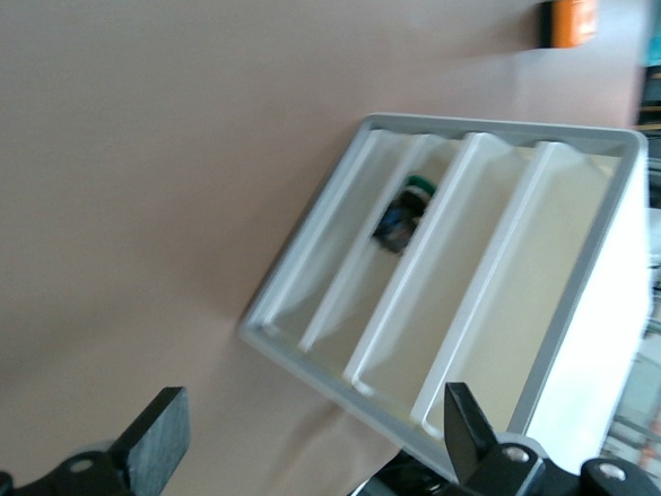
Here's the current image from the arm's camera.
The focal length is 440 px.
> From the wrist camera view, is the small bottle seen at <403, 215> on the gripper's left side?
no
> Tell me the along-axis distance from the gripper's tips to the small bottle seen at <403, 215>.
Looks like 28.9 cm.
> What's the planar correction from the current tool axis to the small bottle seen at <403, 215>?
You'd move 6.9 cm to the right and 5.2 cm up.
